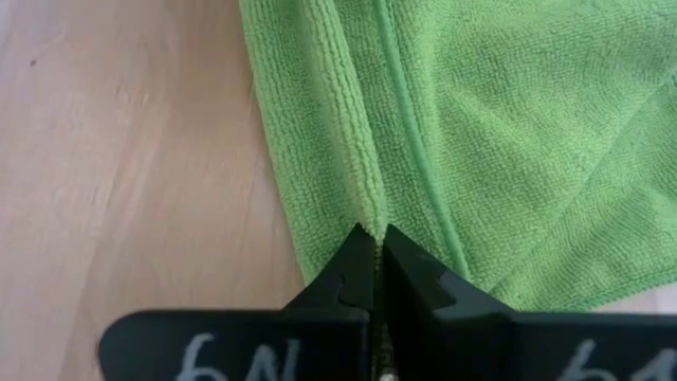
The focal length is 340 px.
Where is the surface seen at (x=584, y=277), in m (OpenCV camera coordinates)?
(0.095, 0.033, 0.131)

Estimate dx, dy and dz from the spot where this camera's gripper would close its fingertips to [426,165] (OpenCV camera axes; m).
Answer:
(0.022, -0.028, 0.016)

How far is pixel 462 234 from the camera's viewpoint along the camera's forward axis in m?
0.125

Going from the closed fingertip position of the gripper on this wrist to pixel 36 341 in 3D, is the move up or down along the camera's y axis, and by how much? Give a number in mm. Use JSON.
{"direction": "down", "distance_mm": 25}

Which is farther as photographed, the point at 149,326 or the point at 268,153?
the point at 268,153

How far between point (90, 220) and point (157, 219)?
0.78 inches

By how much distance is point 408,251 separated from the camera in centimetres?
8.6

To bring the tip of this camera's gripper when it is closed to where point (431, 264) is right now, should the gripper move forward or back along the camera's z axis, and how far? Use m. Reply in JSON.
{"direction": "back", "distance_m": 0.032}

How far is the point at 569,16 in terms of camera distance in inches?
5.78

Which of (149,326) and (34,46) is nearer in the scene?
(149,326)

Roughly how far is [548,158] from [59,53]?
0.601 feet

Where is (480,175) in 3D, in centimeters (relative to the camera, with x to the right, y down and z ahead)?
(5.4, -0.6, 13.1)

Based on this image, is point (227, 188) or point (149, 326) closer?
point (149, 326)

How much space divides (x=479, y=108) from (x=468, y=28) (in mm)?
35

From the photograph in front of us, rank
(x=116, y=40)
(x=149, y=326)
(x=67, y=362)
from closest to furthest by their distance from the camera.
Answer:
(x=149, y=326) → (x=67, y=362) → (x=116, y=40)

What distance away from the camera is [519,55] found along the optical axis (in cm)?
14.3

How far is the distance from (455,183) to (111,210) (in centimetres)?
11.9

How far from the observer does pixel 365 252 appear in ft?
0.284

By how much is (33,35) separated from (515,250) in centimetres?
18.6

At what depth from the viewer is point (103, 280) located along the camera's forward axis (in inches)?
4.09

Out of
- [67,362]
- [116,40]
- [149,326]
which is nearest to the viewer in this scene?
[149,326]

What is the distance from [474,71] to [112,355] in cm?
14.8

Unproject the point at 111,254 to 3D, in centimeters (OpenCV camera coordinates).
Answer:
(-7.1, 2.0, 10.6)

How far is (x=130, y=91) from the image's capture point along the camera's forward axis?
117 mm

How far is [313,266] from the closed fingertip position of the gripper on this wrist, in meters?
0.020

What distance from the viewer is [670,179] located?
0.148 metres

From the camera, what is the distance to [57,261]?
0.103 metres
